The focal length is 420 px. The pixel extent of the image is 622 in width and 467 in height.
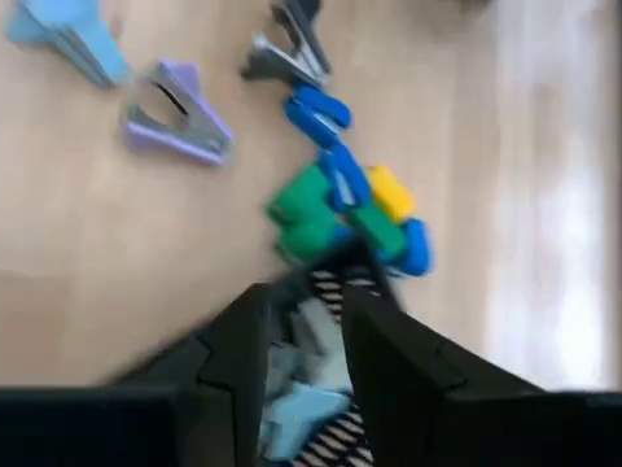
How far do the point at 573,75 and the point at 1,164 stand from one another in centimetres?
47.5

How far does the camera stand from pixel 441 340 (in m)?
0.077

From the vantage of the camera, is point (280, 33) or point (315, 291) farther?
point (280, 33)

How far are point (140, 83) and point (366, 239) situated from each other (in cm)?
13.7

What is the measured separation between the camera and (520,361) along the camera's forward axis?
0.344 m

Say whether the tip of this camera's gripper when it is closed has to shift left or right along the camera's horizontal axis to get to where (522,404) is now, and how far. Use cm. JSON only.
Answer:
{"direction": "right", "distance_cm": 2.2}

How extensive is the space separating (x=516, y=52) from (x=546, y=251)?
0.173m

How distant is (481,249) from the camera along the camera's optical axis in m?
0.331

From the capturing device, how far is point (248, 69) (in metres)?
0.231

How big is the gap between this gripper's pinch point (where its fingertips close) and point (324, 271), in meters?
0.122

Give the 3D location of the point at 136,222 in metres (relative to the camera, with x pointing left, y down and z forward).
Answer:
(0.085, -0.005, 0.198)

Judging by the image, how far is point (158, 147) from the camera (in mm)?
207

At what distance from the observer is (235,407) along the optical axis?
0.060 m

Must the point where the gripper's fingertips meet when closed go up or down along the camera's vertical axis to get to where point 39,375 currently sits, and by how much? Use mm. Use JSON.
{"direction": "down", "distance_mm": 43}

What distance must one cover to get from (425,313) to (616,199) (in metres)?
0.285

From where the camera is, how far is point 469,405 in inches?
2.20

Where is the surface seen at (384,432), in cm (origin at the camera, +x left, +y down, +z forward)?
(-1.4, 3.7, 8.0)

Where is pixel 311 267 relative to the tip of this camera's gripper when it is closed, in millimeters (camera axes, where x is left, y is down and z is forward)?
(0, -1, 106)

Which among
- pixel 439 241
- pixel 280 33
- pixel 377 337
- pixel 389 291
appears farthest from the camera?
pixel 439 241

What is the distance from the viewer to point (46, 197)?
178 millimetres

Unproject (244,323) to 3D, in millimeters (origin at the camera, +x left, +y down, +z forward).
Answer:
(13, 17, 79)

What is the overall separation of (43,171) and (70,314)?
0.215 feet

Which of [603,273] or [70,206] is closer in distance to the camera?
[70,206]

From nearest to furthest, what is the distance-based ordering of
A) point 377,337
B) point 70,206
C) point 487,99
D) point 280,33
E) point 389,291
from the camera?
point 377,337, point 70,206, point 389,291, point 280,33, point 487,99

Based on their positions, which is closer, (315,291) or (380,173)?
(315,291)

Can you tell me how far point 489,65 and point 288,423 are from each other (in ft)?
1.050

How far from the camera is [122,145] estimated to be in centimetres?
19.8
